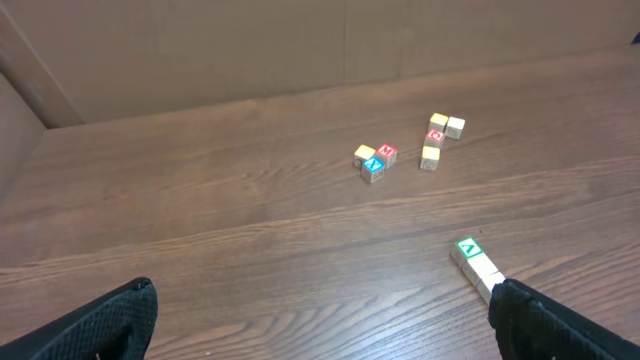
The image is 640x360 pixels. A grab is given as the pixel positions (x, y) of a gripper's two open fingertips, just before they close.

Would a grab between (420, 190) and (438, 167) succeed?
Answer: No

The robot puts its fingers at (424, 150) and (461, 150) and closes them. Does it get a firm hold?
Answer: No

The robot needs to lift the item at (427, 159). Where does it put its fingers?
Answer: [[415, 159], [442, 164]]

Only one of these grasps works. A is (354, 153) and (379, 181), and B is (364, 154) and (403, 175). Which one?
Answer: A

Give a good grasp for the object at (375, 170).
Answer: [[351, 155], [390, 175]]

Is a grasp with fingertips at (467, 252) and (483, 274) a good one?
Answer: No

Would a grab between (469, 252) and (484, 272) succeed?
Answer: No

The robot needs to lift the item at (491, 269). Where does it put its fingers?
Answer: [[453, 240], [497, 288]]

